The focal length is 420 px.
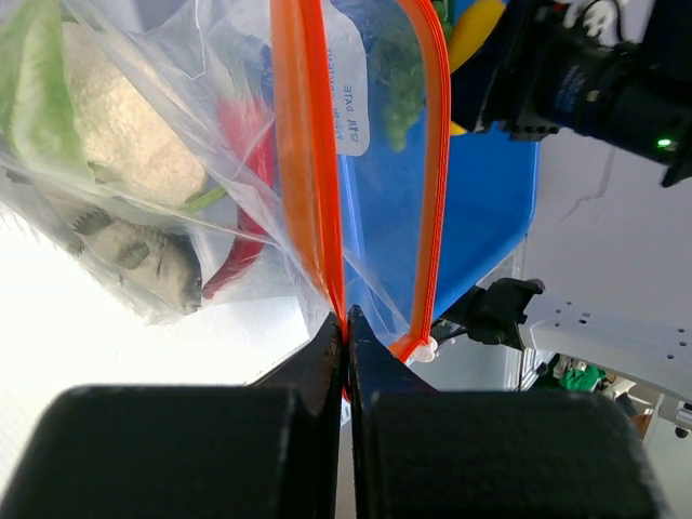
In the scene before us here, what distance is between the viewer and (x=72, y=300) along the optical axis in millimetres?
278

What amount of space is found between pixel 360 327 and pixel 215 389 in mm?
89

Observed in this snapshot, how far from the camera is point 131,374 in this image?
0.321 meters

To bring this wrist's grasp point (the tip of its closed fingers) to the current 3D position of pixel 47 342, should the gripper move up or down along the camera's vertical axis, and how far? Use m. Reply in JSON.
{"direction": "down", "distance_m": 0.039}

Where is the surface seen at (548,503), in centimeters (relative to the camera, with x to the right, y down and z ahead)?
(1.4, 1.7, 2.8)

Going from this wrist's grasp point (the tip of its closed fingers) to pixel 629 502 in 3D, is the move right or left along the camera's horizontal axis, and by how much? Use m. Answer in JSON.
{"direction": "right", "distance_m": 0.021}

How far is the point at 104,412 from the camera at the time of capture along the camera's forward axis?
0.032m

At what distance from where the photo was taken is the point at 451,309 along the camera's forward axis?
0.596 metres

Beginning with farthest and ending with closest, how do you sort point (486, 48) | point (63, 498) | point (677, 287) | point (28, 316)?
point (677, 287) > point (486, 48) > point (28, 316) > point (63, 498)

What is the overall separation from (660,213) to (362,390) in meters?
0.768

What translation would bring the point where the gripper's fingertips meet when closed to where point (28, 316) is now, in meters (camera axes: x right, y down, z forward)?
(-0.198, 0.020, 0.112)

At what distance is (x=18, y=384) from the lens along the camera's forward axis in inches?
10.53

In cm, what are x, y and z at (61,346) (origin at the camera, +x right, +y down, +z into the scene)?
(-19.2, 6.1, 28.0)

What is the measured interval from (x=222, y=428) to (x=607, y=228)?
0.832m

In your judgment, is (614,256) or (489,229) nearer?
(489,229)

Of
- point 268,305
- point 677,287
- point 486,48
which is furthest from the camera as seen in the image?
point 677,287

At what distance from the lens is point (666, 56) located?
245 millimetres

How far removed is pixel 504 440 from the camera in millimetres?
30

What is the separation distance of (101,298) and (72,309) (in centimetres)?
1.8

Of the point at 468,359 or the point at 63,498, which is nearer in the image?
the point at 63,498

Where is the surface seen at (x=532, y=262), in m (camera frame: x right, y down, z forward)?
(0.382, 0.010, 0.847)

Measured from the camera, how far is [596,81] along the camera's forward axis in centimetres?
28.5

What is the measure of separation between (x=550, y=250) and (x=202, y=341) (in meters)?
0.695

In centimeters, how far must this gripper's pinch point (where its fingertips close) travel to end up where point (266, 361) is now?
29.6

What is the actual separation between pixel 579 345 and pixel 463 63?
34.1 centimetres

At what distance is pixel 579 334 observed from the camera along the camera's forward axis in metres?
0.470

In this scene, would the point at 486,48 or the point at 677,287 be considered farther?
the point at 677,287
